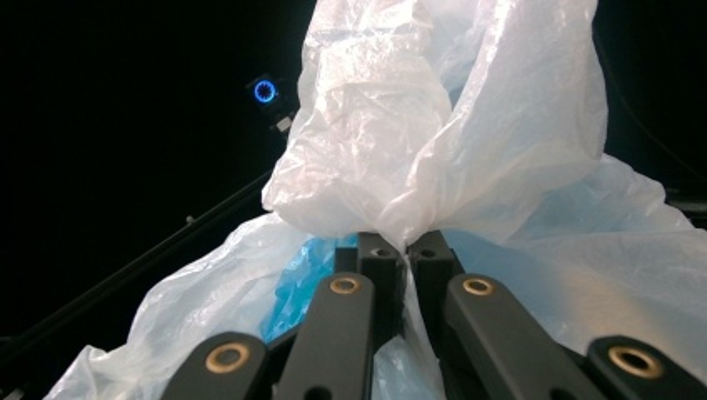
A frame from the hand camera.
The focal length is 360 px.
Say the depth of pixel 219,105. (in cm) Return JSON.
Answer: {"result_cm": 86.8}
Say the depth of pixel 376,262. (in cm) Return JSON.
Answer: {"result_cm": 8.7}
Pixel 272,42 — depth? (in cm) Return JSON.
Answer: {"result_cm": 85.9}
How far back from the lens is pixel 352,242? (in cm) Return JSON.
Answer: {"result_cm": 11.9}
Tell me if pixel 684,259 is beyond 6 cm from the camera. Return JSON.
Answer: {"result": true}
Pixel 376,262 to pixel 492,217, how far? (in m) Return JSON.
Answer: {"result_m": 0.056}
